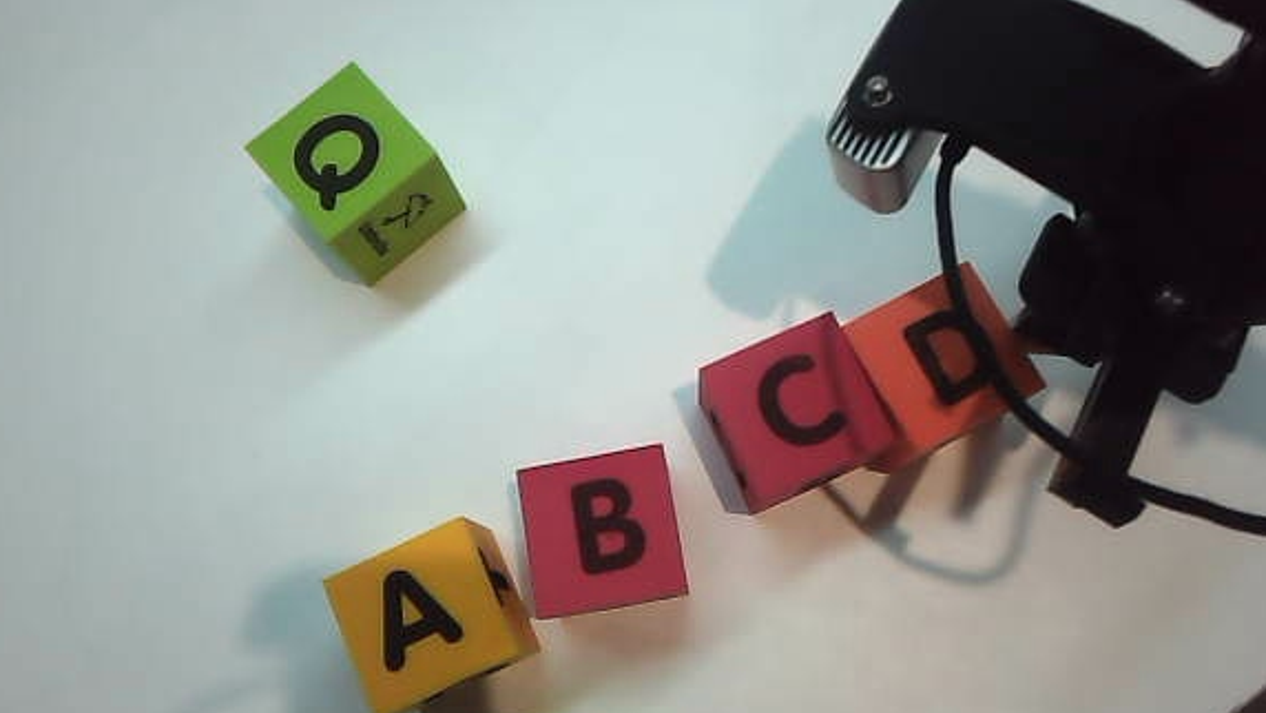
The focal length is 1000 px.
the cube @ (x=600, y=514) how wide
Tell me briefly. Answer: The cube @ (x=600, y=514) has a width of 50 millimetres.
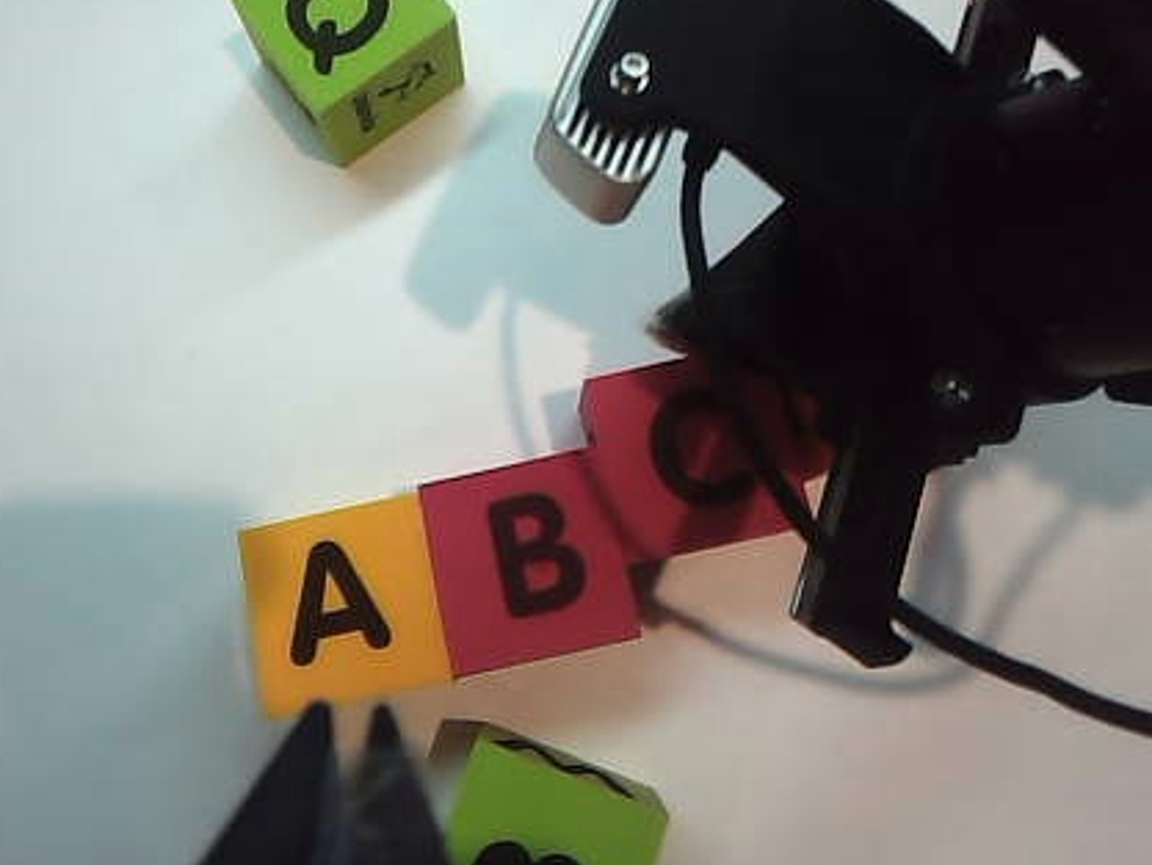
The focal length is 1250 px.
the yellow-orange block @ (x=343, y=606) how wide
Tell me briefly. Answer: The yellow-orange block @ (x=343, y=606) has a width of 48 millimetres.
